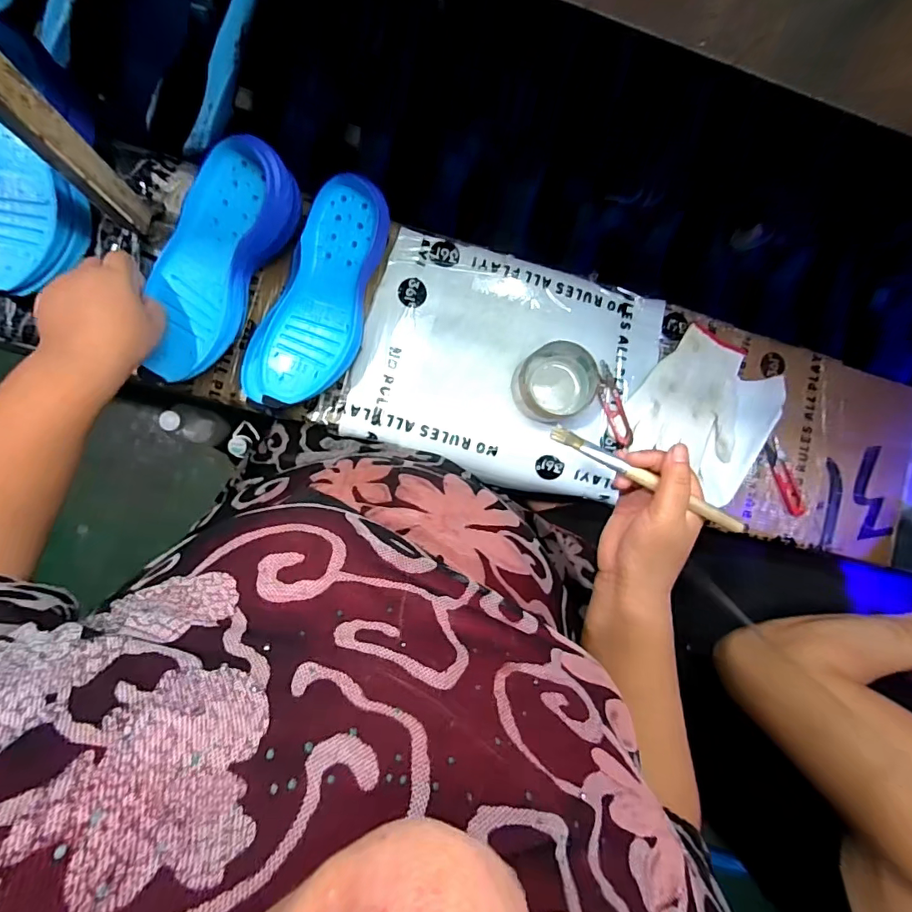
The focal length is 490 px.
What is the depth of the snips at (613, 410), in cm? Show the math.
Opposite edges: (599, 362), (627, 448)
Real size parallel to the image plane: about 10.7 cm
Size in pixels = sqrt((627 - 599)^2 + (448 - 362)^2) = 90 px
Depth = focal length * real size / size in pixels = 490 * 10.7 / 90 = 58.3 cm
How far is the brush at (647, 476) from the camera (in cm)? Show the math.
Opposite edges: (551, 430), (743, 531)
Real size parallel to the image plane: about 16.8 cm
Size in pixels = sqrt((743 - 551)^2 + (531 - 430)^2) = 217 px
Depth = focal length * real size / size in pixels = 490 * 16.8 / 217 = 37.9 cm
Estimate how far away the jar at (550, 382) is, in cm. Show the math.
Opposite edges: (513, 382), (599, 382)
Real size parallel to the image plane: about 9.7 cm
Size in pixels = 599 - 513 = 86 px
Depth = focal length * real size / size in pixels = 490 * 9.7 / 86 = 55.3 cm
